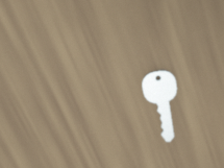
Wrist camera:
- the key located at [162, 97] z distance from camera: 0.221m.
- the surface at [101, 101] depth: 0.228m.
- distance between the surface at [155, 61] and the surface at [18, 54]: 0.087m.
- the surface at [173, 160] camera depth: 0.241m.
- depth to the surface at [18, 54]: 0.220m.
